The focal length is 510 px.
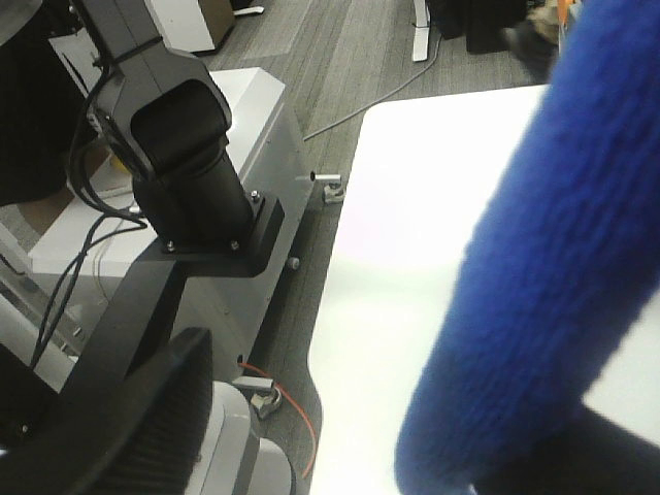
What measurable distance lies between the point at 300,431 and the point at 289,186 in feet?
2.07

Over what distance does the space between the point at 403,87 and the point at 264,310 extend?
113.0 centimetres

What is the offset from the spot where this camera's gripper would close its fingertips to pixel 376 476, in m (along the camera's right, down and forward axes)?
(0.032, 0.140, 0.240)

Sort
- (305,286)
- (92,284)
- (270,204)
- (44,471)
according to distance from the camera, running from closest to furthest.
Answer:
1. (44,471)
2. (270,204)
3. (92,284)
4. (305,286)

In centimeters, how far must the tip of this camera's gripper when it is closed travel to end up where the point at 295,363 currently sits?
119.9

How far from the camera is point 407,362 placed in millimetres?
414

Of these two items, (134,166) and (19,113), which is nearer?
(134,166)

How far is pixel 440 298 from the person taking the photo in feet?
1.47

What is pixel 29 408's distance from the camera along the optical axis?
0.43m

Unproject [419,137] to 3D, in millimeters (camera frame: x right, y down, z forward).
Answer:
(105, -109, 611)

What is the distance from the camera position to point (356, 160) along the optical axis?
61.3cm

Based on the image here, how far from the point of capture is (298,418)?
1179 millimetres

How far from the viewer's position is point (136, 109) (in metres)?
0.41

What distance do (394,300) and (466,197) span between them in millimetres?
142

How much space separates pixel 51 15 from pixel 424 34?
1.65 meters

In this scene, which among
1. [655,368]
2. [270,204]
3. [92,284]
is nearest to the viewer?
[655,368]

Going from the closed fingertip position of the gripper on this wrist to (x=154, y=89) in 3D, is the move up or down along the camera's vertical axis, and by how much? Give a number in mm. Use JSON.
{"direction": "up", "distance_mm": 142}

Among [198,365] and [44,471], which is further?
[198,365]

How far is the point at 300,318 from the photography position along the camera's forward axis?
136.9 centimetres

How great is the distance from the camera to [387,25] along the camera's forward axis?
2.43 m

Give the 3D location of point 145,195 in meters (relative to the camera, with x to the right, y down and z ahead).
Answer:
(-0.165, -0.030, 0.463)

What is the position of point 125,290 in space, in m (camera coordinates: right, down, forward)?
(-0.199, 0.059, 0.505)

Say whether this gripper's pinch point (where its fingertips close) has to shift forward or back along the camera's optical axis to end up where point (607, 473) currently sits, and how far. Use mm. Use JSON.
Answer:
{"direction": "back", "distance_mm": 56}

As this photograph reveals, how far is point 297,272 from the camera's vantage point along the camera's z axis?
1.49 meters

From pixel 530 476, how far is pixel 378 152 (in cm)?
54.9

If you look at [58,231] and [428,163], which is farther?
[58,231]

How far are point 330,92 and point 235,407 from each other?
1677 millimetres
